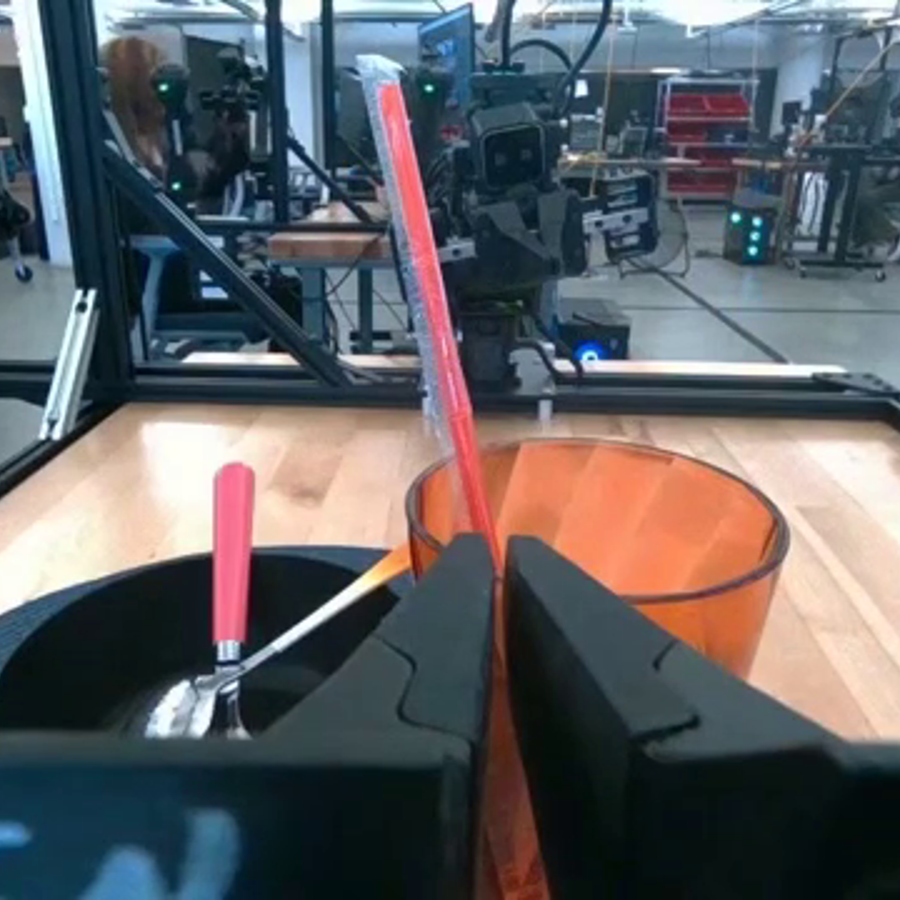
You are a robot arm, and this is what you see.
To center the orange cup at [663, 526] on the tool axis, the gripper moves 57 millimetres to the right and 44 millimetres down.
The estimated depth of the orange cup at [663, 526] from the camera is 226 millimetres.
